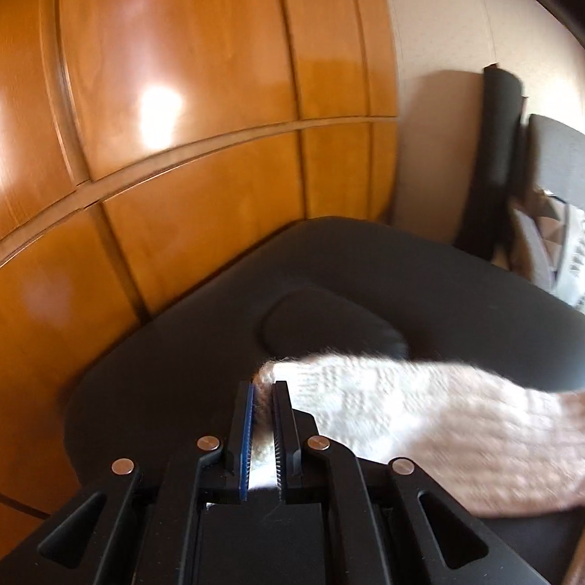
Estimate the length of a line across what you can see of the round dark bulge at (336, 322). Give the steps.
Actual size ≈ 13.8 cm
Edges: (262, 322), (389, 323)
Size in the image = √((389 - 262)² + (323 - 322)²) = 127 px
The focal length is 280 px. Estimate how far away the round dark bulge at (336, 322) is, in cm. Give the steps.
Distance from the camera = focal length × actual size / size in the image = 280 × 13.8 / 127 = 30.4 cm
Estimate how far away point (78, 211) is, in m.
0.22
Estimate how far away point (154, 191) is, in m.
0.28
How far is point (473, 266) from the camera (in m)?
0.32
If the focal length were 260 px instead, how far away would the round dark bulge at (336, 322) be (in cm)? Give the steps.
Distance from the camera = focal length × actual size / size in the image = 260 × 13.8 / 127 = 28.3 cm
